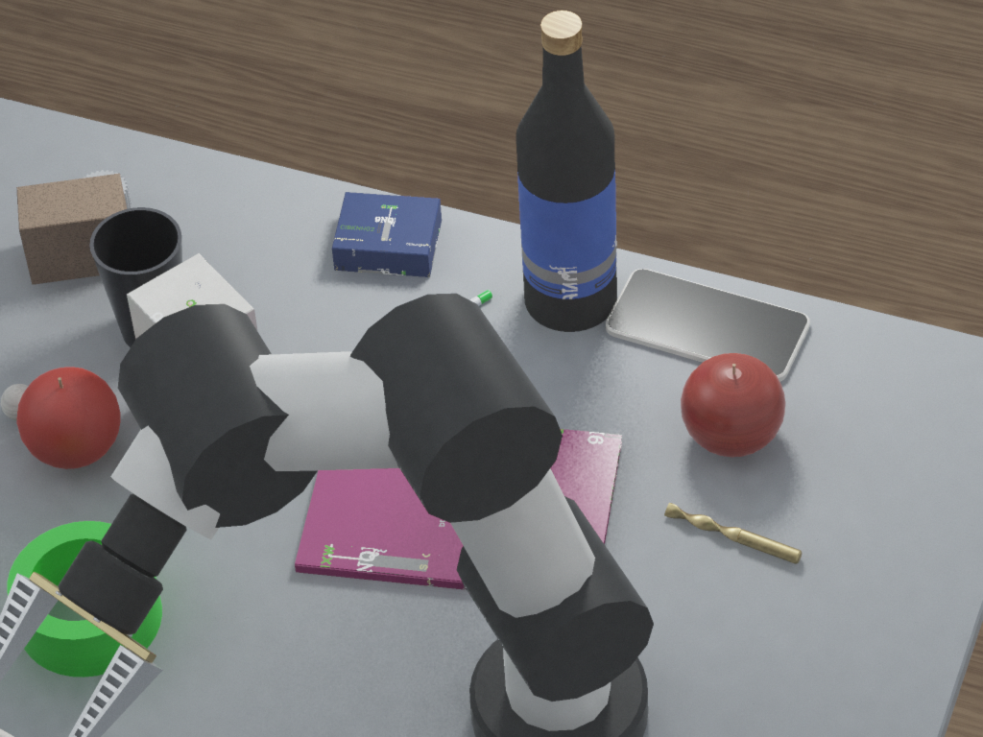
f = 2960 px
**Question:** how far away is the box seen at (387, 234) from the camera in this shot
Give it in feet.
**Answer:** 8.0

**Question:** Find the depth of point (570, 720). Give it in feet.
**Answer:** 6.9

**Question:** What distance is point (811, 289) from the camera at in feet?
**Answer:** 11.3

